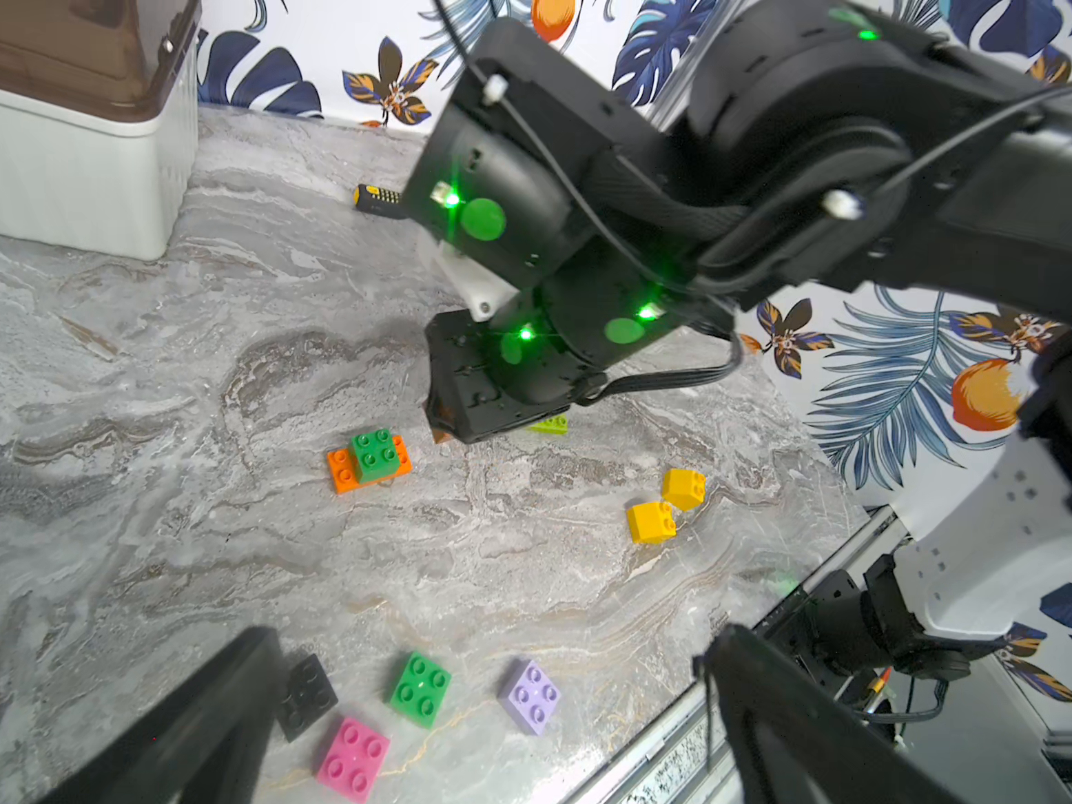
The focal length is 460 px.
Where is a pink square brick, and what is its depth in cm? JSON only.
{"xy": [355, 759], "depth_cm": 27.6}
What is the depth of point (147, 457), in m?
0.324
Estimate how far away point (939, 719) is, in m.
0.508
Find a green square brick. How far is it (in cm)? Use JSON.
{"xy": [419, 693], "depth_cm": 30.6}
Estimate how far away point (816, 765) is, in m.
0.068
